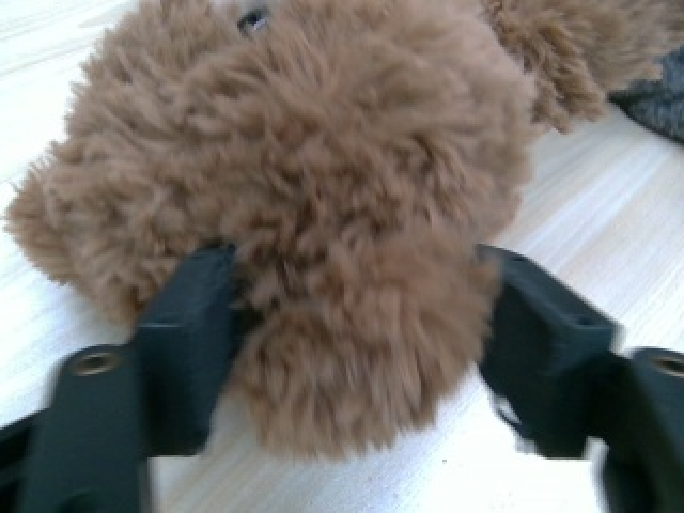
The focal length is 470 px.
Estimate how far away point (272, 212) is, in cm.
9.1
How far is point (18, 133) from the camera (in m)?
0.196
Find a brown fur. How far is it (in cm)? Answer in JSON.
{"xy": [317, 142], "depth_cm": 9.0}
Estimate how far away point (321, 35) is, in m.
0.097
